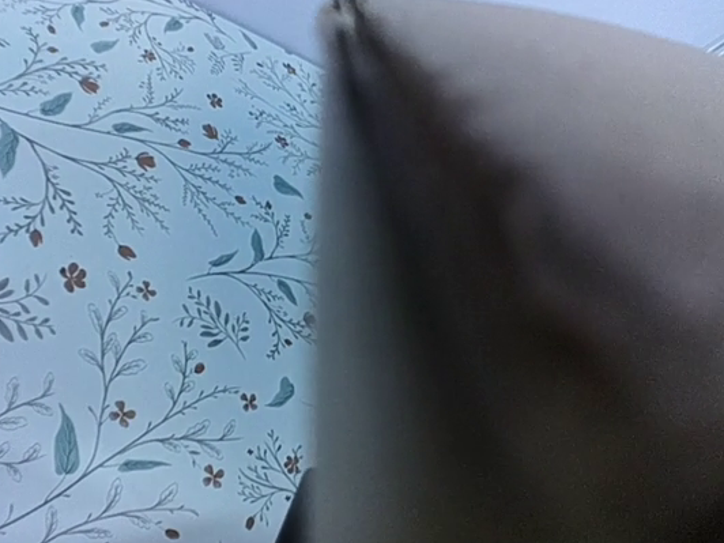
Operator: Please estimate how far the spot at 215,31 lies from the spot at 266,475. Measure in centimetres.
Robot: Roughly 40.5 cm.
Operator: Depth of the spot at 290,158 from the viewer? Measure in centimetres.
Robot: Roughly 41.1 cm.
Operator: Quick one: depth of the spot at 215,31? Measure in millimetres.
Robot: Close to 409 mm.
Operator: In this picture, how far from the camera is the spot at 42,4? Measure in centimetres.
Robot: 26.0 cm or so.
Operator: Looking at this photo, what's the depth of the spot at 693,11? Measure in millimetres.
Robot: About 535 mm from the camera.
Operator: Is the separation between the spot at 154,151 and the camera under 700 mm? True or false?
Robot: true
